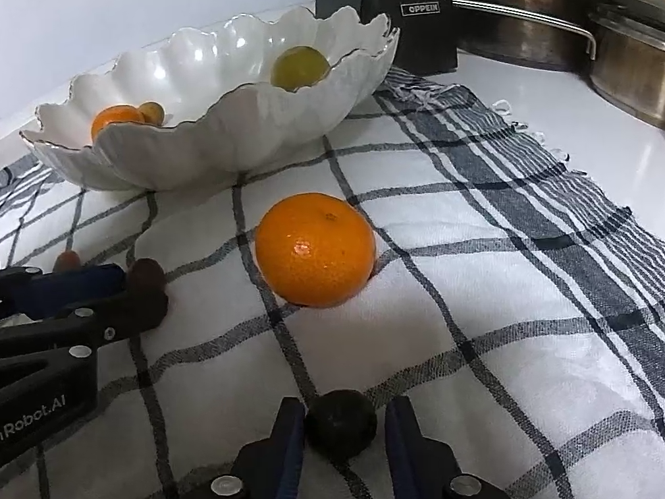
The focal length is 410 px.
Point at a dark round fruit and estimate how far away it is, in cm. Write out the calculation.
Position in the image: (341, 424)
Edges: (341, 389), (341, 463)
Size in pixels = 463 - 389 = 74 px
Real size ≈ 2.3 cm
Distance = focal length × real size / size in pixels = 410 × 2.3 / 74 = 12.7 cm
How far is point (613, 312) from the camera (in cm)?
14.4
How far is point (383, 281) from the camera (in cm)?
16.4
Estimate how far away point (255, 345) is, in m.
0.151
